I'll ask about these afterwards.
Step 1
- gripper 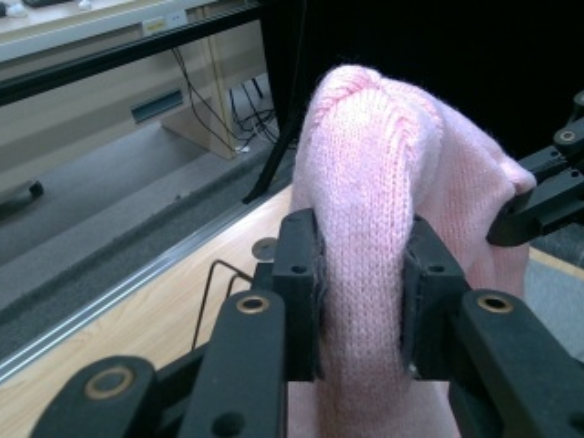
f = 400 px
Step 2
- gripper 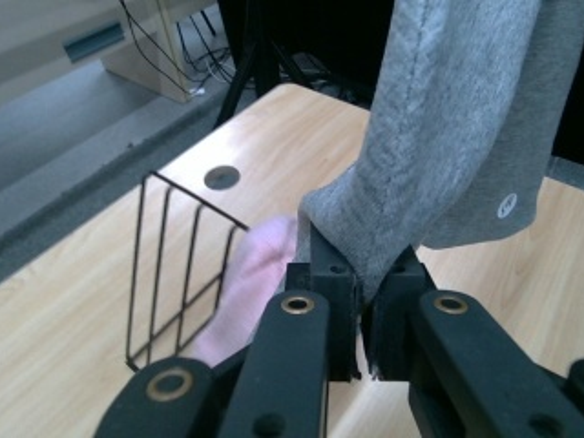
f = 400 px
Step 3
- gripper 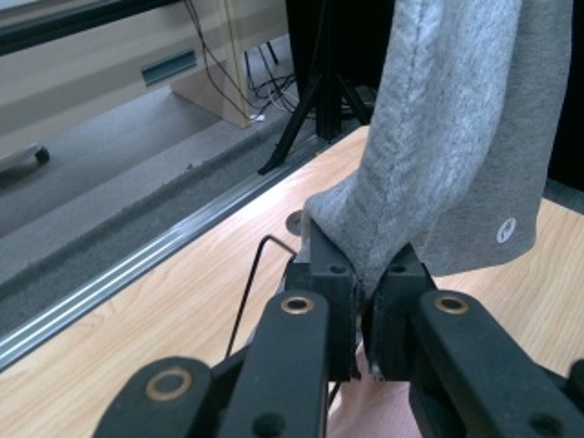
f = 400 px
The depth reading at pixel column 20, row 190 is 5 feet.
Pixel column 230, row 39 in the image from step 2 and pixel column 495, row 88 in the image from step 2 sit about 5 feet from each other.
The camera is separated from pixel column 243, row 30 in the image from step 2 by 5 feet.
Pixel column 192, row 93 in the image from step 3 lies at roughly 6 feet from the camera.
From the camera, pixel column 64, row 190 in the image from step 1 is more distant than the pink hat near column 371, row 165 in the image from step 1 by 5 feet.
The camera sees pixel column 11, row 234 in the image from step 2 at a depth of 4 feet.
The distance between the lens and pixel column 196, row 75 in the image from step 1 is 5 feet.
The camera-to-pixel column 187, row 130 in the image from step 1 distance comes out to 7 feet.
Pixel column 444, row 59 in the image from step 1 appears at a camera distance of 4 feet.
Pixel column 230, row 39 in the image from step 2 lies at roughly 5 feet from the camera.
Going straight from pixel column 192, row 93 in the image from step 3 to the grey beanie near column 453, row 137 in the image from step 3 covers 6 feet.
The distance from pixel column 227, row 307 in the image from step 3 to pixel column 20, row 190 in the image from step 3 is 5 feet.
